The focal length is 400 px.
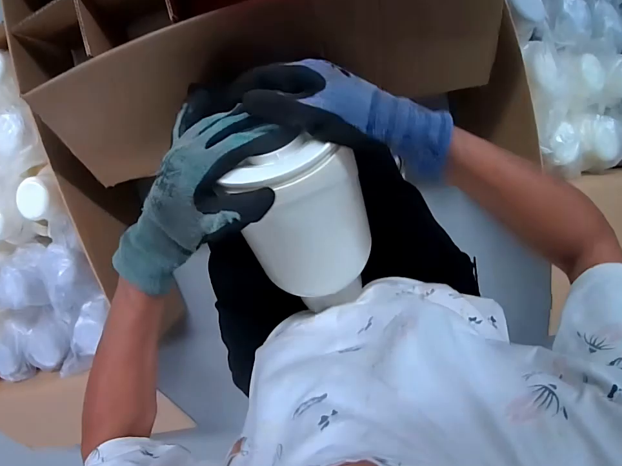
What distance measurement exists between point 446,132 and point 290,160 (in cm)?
12.0

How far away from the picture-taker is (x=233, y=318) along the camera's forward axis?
0.52 meters

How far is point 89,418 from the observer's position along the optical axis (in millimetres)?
290

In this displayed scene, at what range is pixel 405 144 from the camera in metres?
0.28

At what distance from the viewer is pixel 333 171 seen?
304mm

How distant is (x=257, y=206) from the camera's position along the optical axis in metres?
0.26

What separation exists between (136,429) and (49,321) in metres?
0.47

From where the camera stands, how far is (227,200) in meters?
0.27

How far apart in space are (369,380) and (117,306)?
0.22 metres

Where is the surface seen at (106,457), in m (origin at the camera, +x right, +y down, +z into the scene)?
(-0.171, 0.197, 0.270)

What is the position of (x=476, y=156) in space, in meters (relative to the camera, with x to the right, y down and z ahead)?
(0.130, -0.059, 0.284)

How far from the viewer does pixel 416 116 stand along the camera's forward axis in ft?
0.91

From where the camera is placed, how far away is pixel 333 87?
0.905ft

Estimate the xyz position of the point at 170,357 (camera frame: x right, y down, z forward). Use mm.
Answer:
(-334, 302, 877)

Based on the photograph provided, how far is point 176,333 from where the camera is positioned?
87.5cm

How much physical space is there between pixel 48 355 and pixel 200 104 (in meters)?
0.61
